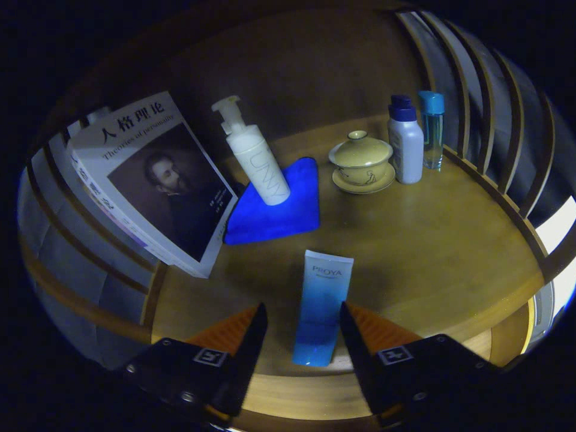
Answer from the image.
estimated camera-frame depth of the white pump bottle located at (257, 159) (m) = 0.23
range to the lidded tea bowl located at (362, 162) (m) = 0.20
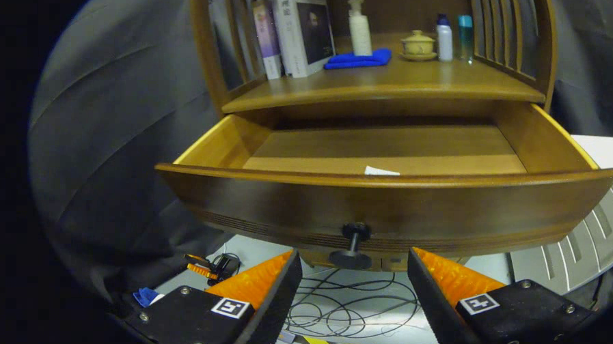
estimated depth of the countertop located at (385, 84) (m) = 0.28
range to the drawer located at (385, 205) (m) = 0.16
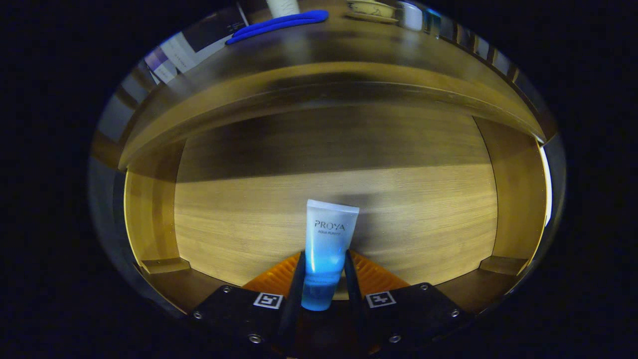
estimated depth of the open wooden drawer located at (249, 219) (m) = 0.17
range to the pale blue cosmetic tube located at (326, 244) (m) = 0.13
